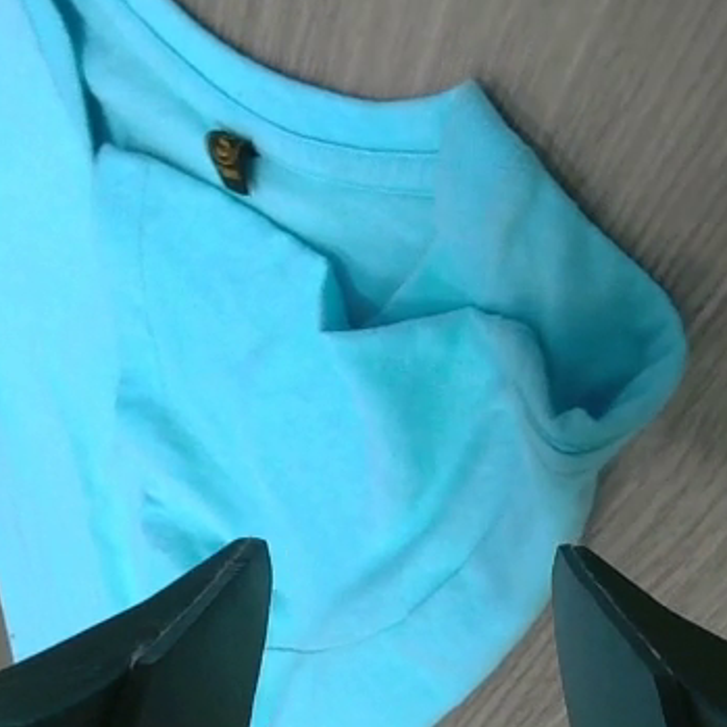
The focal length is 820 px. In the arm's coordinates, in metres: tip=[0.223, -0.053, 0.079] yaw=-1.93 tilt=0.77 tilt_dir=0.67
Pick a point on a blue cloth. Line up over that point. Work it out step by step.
Blue cloth: pixel (380, 363)
Where the gripper would land: (553, 452)
Error right in the image ~ -0.062 m
Error up in the image ~ 0.001 m
Image right, in the arm's axes = (cos(yaw), sin(yaw)) = (cos(-1.93), sin(-1.93)) = (-0.352, -0.936)
Image up, in the arm's axes = (-sin(yaw), cos(yaw)) = (0.936, -0.352)
Move = error right * image right + error up * image up = -0.062 * (-0.352, -0.936) + 0.001 * (0.936, -0.352) = (0.023, 0.058) m
New position = tip + move = (0.223, -0.053) + (0.023, 0.058) = (0.246, 0.005) m
Distance to move = sqrt(0.023**2 + 0.058**2) = 0.062 m
Lined up before the move (within 0.02 m)? 0.062 >= 0.02, so no
